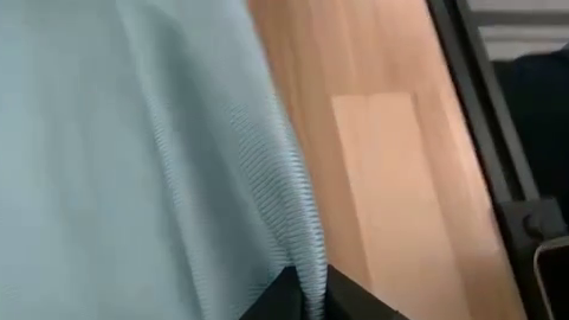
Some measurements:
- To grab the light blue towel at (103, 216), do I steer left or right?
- Looks like left.
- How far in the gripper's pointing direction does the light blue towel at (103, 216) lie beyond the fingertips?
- About 13 mm, forward only.
